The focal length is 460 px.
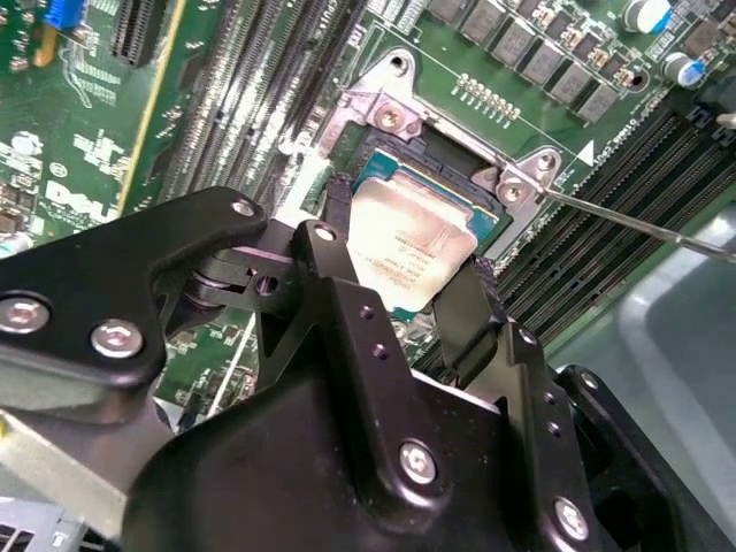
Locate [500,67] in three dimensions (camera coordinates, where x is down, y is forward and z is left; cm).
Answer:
(-5.9, 13.0, -3.9)

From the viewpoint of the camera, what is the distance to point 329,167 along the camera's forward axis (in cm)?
14.9

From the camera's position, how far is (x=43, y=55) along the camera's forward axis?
12.5cm

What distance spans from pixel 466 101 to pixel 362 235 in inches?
2.00

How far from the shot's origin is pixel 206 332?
197mm

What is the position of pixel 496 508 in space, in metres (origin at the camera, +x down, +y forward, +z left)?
(0.036, 0.070, -0.020)

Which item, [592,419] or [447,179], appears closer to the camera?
[592,419]

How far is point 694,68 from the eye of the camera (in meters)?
0.121

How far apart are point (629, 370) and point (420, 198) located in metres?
0.099

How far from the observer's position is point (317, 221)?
11.4 cm

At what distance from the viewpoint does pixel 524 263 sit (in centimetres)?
16.6

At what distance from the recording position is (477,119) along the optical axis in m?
0.139

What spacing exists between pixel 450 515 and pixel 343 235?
0.072m

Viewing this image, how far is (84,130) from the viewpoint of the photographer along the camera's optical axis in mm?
146

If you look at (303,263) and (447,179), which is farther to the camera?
(447,179)

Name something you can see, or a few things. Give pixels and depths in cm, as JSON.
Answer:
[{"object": "cpu", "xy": [407, 259], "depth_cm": 15.0}]

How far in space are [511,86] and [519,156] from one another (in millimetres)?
22

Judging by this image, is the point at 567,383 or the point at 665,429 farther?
the point at 665,429
